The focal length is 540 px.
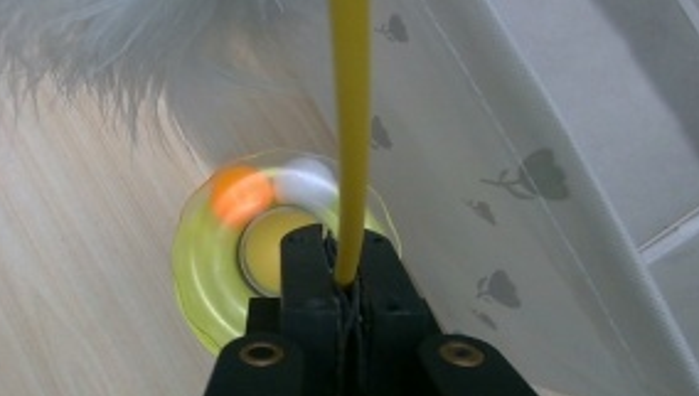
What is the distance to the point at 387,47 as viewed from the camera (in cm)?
23.1

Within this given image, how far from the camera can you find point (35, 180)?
0.320 m

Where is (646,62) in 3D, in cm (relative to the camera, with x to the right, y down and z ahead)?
(20.7, -9.5, 41.2)

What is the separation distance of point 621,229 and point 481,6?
0.265 feet

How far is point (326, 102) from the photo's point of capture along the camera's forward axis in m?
0.344

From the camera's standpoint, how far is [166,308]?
32.5 cm

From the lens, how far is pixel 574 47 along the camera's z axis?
403mm

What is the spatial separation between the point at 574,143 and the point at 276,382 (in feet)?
0.450

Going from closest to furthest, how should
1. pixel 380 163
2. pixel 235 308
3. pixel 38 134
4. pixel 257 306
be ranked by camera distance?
pixel 257 306 < pixel 235 308 < pixel 380 163 < pixel 38 134

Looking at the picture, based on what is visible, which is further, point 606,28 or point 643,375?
point 606,28

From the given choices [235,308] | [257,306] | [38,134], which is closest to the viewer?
[257,306]

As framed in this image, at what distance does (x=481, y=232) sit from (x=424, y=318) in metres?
0.164

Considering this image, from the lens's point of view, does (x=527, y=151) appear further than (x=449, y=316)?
No

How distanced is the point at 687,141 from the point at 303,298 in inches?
16.14

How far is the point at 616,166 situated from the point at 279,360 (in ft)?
1.251

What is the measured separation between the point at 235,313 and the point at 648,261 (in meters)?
0.326

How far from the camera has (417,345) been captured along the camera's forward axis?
80mm

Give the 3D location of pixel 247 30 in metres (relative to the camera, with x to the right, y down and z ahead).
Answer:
(-0.065, -0.105, 0.338)

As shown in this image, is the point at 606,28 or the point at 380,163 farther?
the point at 606,28

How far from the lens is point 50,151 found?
0.324 metres

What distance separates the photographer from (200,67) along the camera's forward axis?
34.3 centimetres

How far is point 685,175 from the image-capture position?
0.406m

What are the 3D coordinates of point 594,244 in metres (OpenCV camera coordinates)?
(0.078, 0.015, 0.181)
